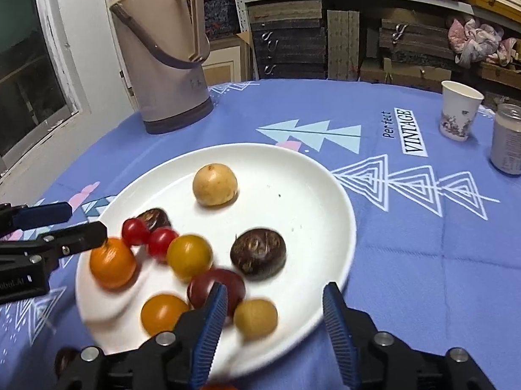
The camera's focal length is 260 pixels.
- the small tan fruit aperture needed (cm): 2.8
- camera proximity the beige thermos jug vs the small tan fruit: small tan fruit
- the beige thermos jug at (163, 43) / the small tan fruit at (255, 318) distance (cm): 46.3
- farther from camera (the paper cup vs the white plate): paper cup
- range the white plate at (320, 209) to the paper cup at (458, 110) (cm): 29.0
